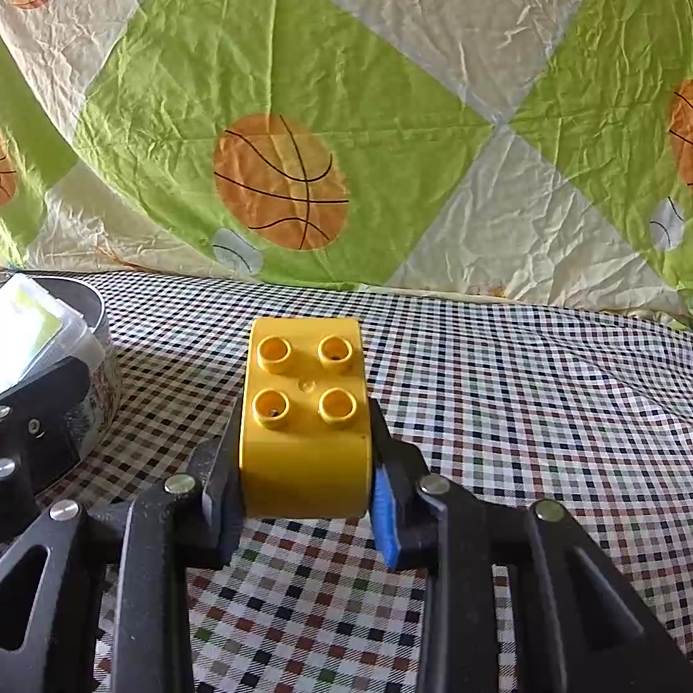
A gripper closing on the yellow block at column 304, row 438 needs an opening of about 31 millimetres.
